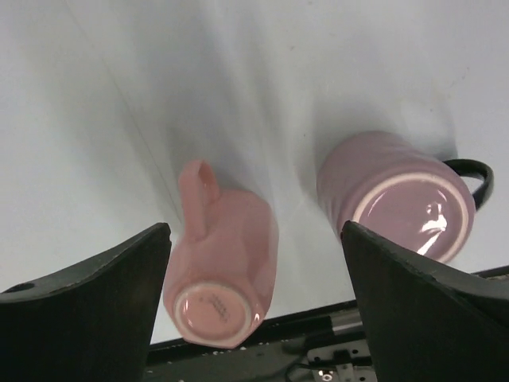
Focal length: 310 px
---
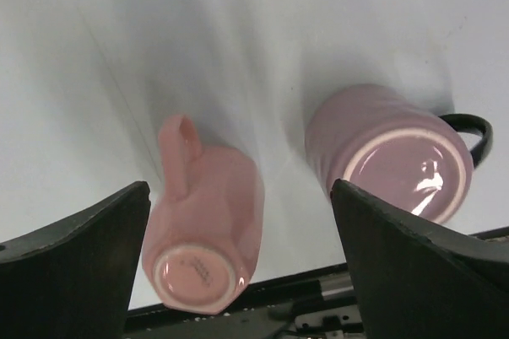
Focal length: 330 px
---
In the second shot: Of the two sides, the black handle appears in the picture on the right.
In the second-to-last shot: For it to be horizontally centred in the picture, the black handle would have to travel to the left.
